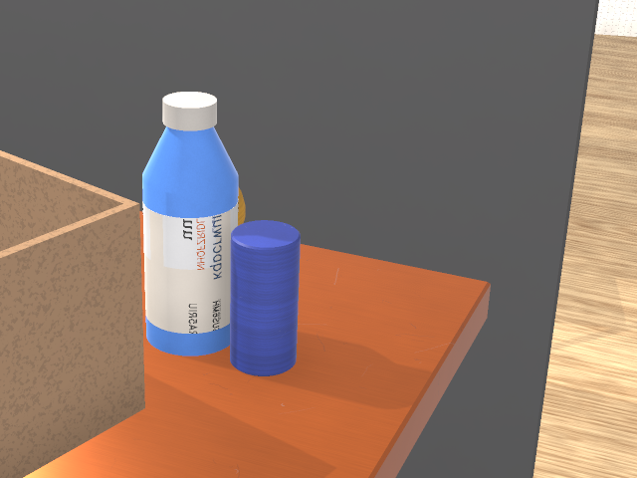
Of the surface at (370, 101) and the cylinder seen at (264, 297), the more distant from the viewpoint is the surface at (370, 101).
Of the surface at (478, 224) and the surface at (83, 315), the one with the larger depth is the surface at (478, 224).
The estimated distance from the cylinder seen at (264, 297) to the surface at (182, 36) is 503mm.
By my estimate, the surface at (182, 36) is 1088mm from the camera.
